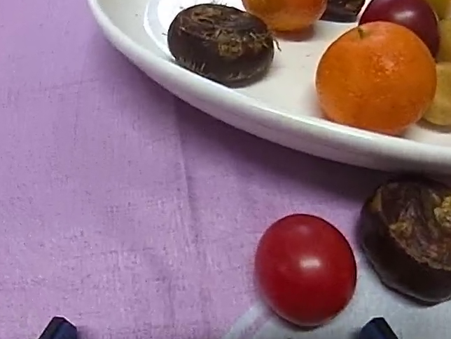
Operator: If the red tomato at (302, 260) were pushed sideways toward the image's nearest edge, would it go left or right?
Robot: right
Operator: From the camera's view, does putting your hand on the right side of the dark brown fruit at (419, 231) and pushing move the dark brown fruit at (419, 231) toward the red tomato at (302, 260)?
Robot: yes
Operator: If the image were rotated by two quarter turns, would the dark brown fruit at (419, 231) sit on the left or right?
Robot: left
